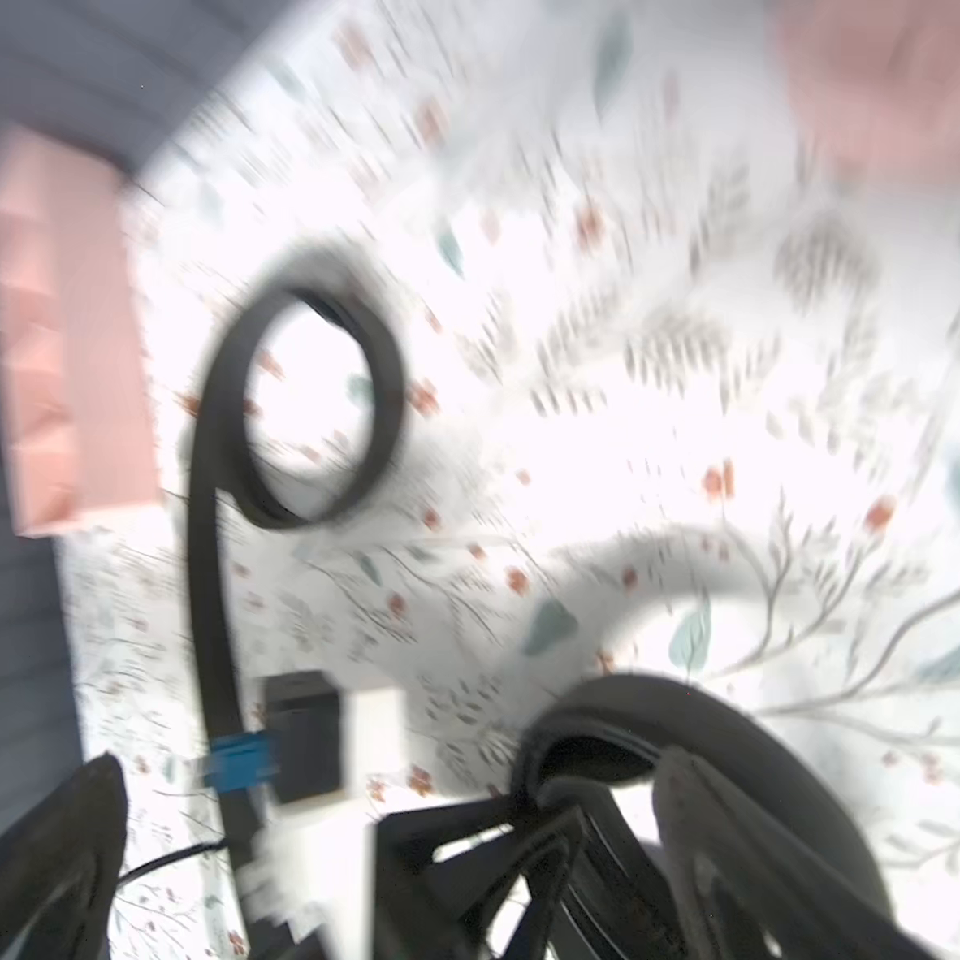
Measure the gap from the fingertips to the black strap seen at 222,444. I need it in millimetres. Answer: 322
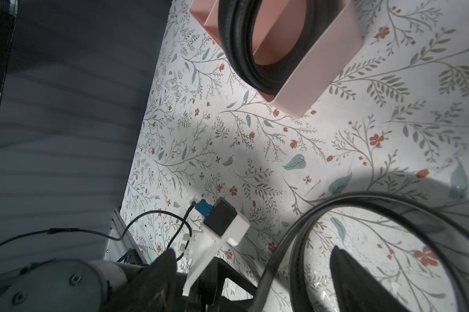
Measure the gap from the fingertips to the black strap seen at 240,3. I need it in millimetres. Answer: 168
